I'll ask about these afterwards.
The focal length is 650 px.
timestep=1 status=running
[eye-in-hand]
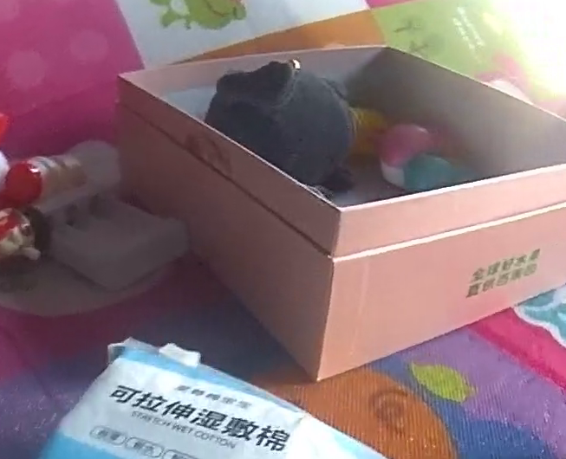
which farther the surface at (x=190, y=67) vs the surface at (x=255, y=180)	surface at (x=190, y=67)
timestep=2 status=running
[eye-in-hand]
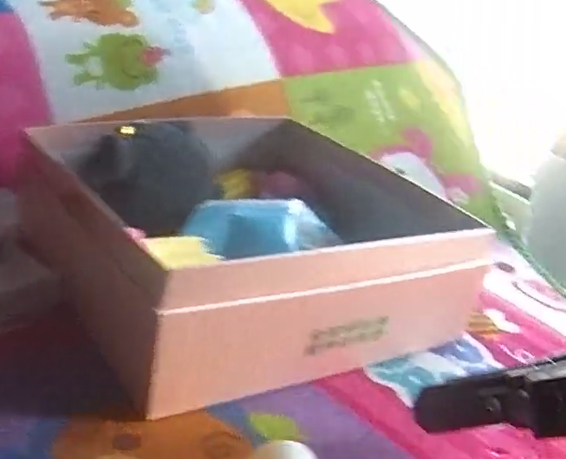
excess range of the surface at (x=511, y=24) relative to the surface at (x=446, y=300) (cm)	189.6
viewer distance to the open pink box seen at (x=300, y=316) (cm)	27.0
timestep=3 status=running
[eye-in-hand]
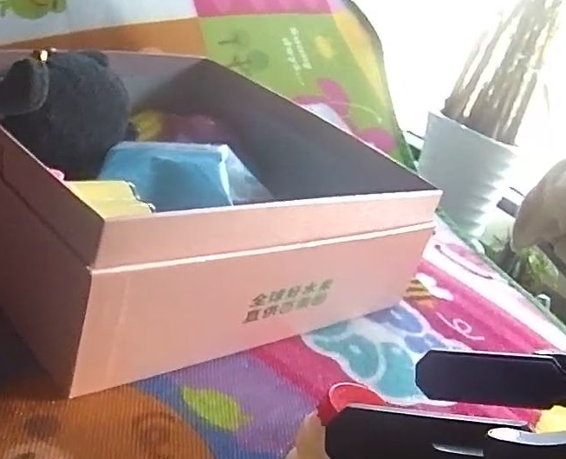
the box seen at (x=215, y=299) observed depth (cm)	22.7
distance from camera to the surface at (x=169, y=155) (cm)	28.1
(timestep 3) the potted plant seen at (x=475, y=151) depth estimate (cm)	172.7
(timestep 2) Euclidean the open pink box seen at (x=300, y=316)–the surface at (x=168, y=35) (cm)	29.1
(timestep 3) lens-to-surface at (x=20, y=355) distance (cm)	21.2
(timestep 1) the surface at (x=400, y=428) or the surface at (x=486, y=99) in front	surface at (x=400, y=428)
